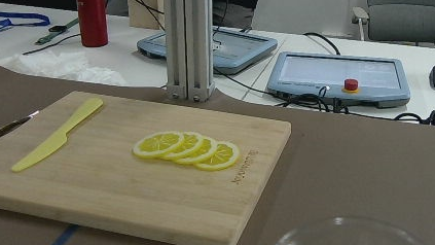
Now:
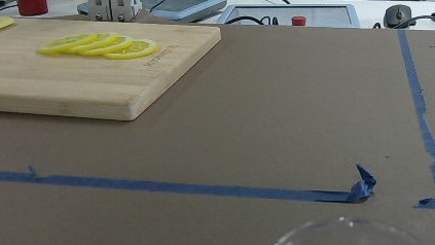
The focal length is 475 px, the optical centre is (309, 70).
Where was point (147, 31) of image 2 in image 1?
[225, 126]
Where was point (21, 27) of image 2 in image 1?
[109, 110]
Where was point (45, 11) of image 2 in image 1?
[105, 44]
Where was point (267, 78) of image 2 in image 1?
[341, 199]
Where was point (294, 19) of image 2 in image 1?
[347, 82]
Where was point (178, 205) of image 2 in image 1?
out of view
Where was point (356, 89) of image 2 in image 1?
[425, 222]
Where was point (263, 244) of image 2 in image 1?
out of view
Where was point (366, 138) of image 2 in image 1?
out of view
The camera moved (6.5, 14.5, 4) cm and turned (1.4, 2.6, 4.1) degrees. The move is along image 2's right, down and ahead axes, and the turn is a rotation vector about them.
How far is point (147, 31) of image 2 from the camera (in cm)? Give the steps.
Same point in image 1: (225, 126)
Lens distortion: small
Without the rotation = (225, 126) rotated by (-1.4, -2.6, -4.1) degrees = (207, 145)
Parallax in y = 145 - 31 = 114 px
Pixels from centre = 145 - 70 = 75 px
Depth = (focal length · move down - pixels from centre · move ahead) / parallax = (475 · 14.5 - 75 · 4) / 114 = (6887.5 - 300) / 114 = 6587.5 / 114 = 57.8 cm
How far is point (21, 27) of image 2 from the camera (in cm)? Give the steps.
Same point in image 1: (109, 110)
Lens distortion: small
Without the rotation = (109, 110) rotated by (-1.4, -2.6, -4.1) degrees = (86, 138)
Parallax in y = 138 - 27 = 111 px
Pixels from centre = 138 - 70 = 68 px
Depth = (focal length · move down - pixels from centre · move ahead) / parallax = (475 · 14.5 - 68 · 4) / 111 = (6887.5 - 272) / 111 = 6615.5 / 111 = 59.6 cm
